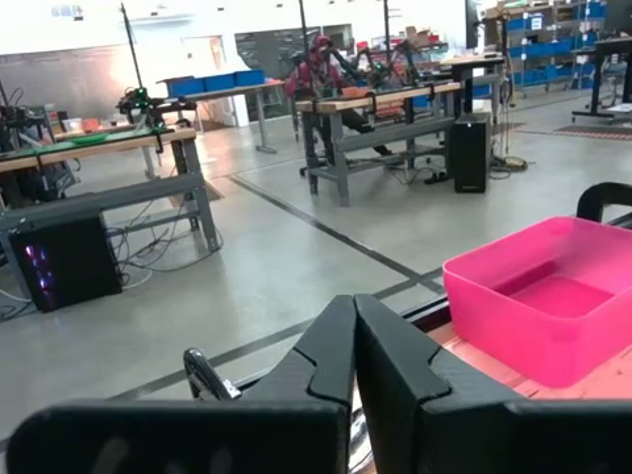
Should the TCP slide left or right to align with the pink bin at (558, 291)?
right

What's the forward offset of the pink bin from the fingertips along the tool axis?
0.297 meters

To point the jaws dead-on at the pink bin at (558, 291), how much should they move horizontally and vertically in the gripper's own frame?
right by 0.237 meters and down by 0.143 meters

